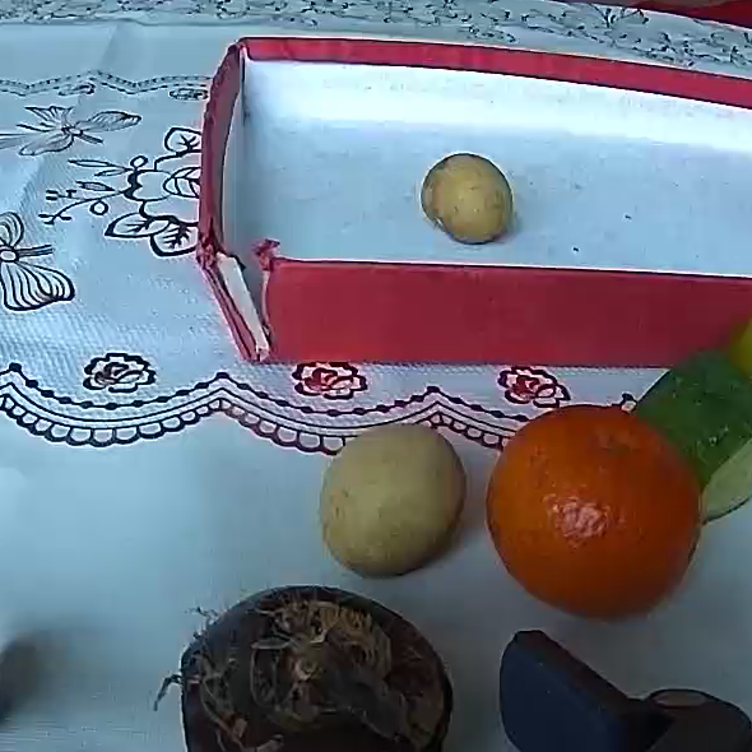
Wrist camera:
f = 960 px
**Question:** If this photo were rotated a full 360 degrees, would the small round brownish fruit located at <312, 699> end up to the left or right of the orange located at <589, 492>?
**Answer:** left

**Question:** Does a push to the right in the image carry the potato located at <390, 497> toward or away from the orange located at <589, 492>?
**Answer:** toward

